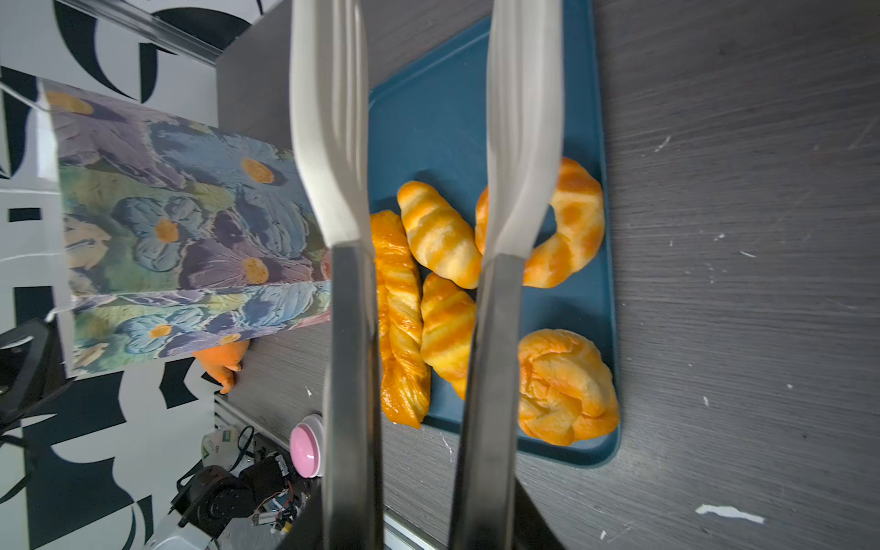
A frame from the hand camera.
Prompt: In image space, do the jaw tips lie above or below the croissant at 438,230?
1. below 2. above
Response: 1.

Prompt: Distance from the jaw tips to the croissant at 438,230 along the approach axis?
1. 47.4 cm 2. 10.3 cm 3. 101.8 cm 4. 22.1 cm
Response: 4.

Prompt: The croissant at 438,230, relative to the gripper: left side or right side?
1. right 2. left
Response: 1.

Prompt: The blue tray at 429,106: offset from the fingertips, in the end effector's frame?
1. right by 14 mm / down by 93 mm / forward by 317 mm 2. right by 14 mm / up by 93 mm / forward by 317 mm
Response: 2.

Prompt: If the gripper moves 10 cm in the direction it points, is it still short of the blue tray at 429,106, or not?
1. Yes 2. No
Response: 1.

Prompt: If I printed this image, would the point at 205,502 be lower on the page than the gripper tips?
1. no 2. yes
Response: 2.

